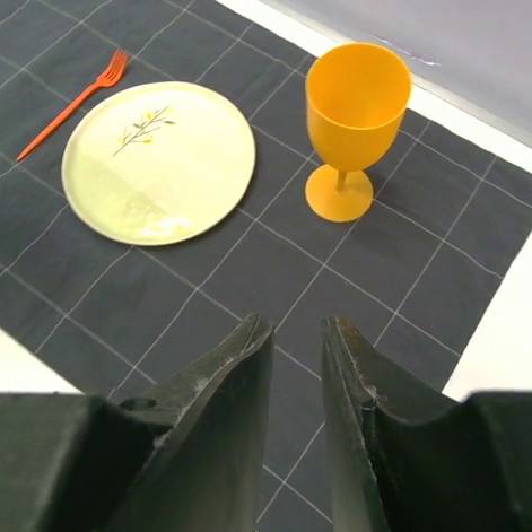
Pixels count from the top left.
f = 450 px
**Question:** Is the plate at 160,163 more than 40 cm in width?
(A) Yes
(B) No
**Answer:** B

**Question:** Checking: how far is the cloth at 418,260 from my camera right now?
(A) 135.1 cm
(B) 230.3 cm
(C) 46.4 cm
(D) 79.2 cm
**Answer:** C

